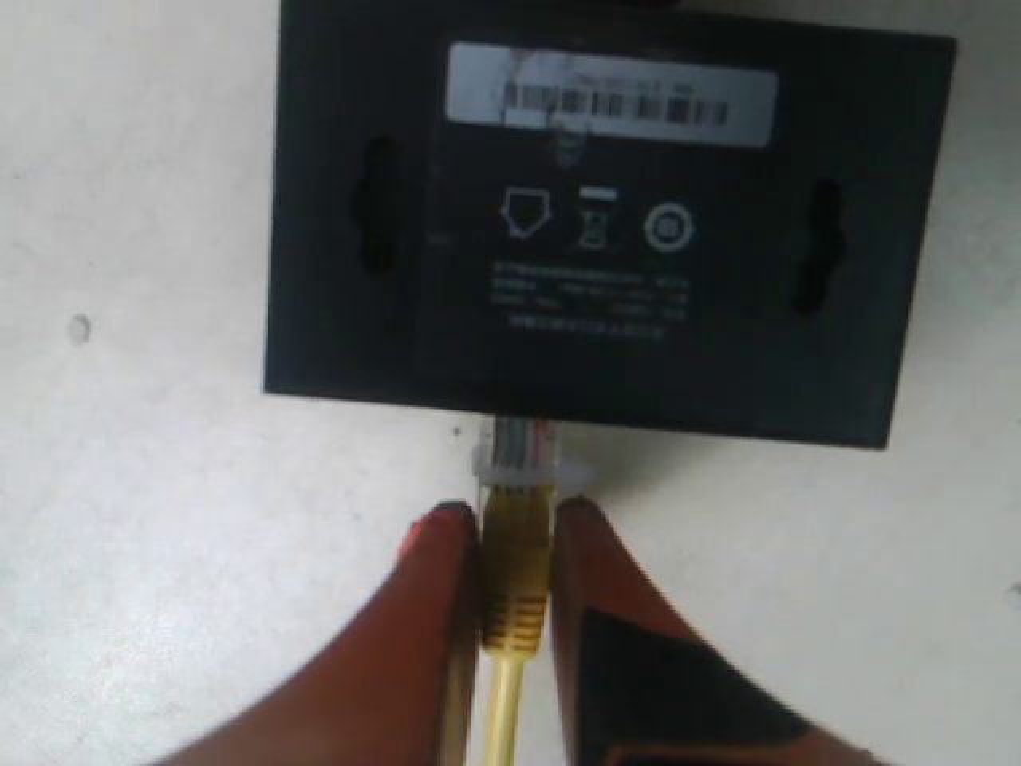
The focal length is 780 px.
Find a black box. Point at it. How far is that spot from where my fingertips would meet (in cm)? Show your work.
Where the fingertips would meet: pixel (518, 557), depth ~ 12.0 cm
Black box: pixel (607, 208), depth ~ 9.7 cm
Forward = object depth - fingertip depth = 9.7 - 12.0 = -2.3 cm
Right of the fingertips ~ 1.1 cm
Down from the fingertips ~ -4.9 cm
Total distance = sqrt(forward**2 + right**2 + down**2) = sqrt((-2.3)**2 + 1.1**2 + (-4.9)**2) = 5.5 cm
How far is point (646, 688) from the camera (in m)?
0.071
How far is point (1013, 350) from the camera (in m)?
0.127
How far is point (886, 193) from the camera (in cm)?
9.6
